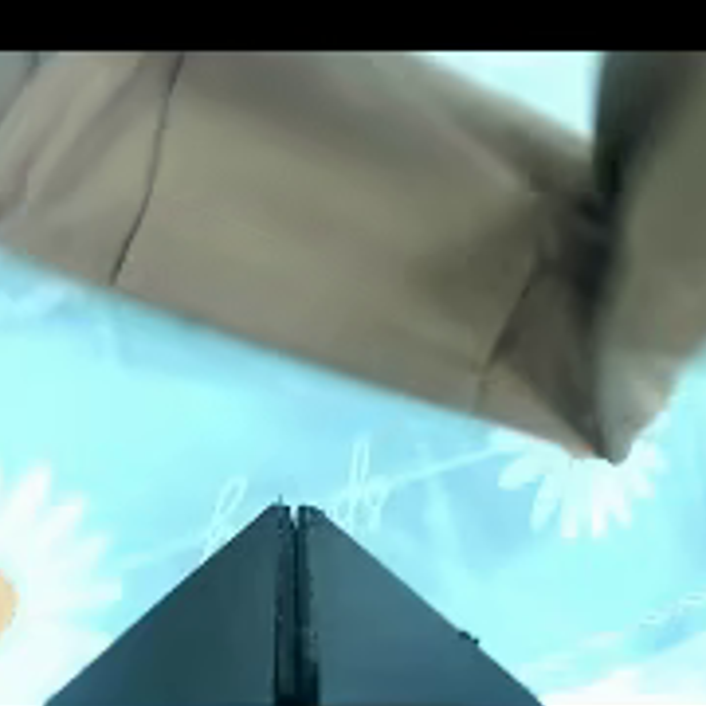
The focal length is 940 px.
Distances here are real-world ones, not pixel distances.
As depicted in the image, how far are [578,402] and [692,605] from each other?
5.32 inches

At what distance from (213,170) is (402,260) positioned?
0.330ft

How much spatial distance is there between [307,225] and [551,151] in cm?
14.7

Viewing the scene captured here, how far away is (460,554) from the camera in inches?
17.82

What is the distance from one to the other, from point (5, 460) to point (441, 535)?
0.667ft

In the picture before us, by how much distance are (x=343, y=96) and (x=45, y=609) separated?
0.864 ft

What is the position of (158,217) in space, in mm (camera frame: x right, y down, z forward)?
(-82, -57, 400)

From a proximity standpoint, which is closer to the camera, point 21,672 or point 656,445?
point 21,672

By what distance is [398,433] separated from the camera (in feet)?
1.46

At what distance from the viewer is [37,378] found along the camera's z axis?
1.210 ft

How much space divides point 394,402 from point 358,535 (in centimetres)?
6.5

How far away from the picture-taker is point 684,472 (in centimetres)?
52.7

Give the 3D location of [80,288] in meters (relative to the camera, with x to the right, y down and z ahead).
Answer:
(-0.111, -0.026, 0.381)

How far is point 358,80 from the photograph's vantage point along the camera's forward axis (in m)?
0.45

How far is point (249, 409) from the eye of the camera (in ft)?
1.35

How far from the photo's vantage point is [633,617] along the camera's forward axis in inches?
19.68

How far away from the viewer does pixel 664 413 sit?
1.721 ft

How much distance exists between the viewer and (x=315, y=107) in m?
0.44

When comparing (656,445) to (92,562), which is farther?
(656,445)

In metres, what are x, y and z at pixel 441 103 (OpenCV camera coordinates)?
(0.043, -0.123, 0.473)
